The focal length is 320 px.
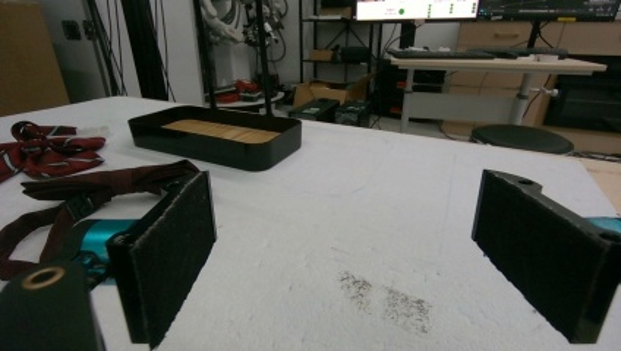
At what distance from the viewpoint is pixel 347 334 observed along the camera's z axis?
0.505ft

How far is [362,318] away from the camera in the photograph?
16.2cm

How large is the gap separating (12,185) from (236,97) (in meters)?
2.790

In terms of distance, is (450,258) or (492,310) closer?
(492,310)

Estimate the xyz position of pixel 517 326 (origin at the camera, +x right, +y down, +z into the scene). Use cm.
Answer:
(10.3, 7.6, 15.7)

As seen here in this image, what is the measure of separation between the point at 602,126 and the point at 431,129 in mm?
1072

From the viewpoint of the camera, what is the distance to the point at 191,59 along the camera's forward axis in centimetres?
216.3

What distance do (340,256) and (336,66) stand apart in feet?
10.686

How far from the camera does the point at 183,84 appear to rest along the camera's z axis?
2133 mm

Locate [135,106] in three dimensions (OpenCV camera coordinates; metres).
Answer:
(-0.325, -0.128, 0.588)

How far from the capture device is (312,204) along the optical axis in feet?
0.869

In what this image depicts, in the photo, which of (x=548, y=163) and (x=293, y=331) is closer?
(x=293, y=331)

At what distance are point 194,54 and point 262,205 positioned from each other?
2239 millimetres

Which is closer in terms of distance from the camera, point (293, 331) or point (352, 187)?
point (293, 331)

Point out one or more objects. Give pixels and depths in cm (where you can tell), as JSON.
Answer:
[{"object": "black tray", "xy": [214, 139], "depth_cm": 32.4}, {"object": "dark maroon bow tie", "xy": [79, 195]}]

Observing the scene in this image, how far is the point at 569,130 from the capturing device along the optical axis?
84.09 inches

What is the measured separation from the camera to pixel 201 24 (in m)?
0.389

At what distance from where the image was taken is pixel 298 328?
0.157m
